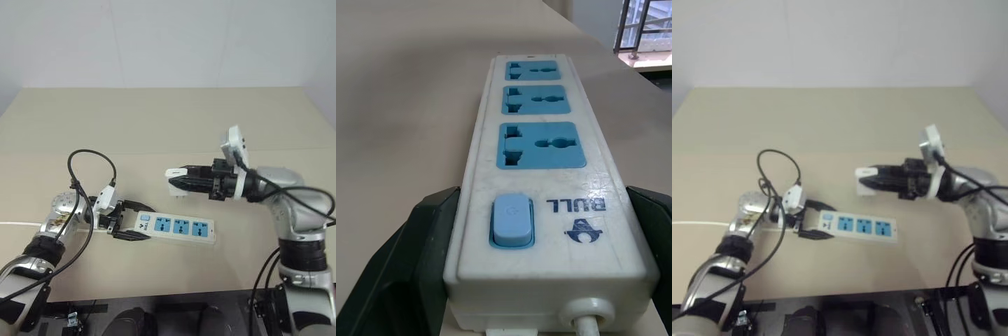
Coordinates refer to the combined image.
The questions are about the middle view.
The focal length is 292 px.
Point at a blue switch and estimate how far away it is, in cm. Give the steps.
Pixel: (511, 220)
Endpoints: (491, 221), (533, 221)
Span in the image = 533 - 491 = 42 px
Real span ≈ 1.2 cm
Depth = focal length · real span / span in the image = 292 · 1.2 / 42 = 8.3 cm
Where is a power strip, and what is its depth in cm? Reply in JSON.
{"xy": [546, 182], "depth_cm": 10.0}
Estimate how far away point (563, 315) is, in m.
0.08
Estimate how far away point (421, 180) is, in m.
0.14
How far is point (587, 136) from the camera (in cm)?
12.3
